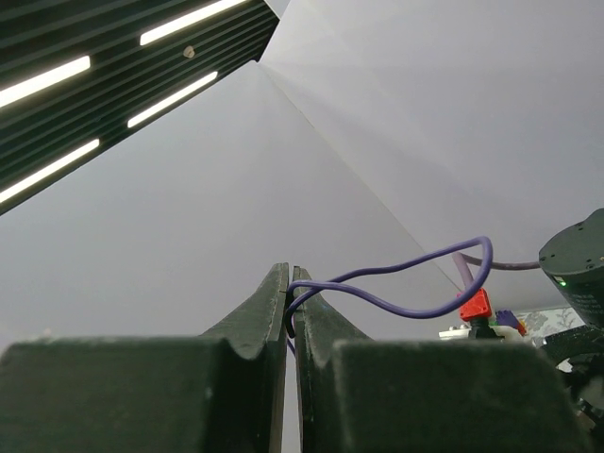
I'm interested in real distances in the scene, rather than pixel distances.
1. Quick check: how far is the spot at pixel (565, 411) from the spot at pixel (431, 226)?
41.1 inches
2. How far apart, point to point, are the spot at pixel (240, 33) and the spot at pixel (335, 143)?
145.6 inches
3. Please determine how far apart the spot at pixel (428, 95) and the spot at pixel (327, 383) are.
33.9 inches
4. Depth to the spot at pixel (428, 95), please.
31.2 inches
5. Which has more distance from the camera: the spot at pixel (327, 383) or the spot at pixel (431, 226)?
The spot at pixel (431, 226)
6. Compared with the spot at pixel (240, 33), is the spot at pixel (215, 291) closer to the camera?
Yes
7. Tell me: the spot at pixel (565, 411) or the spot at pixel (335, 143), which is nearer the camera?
The spot at pixel (565, 411)
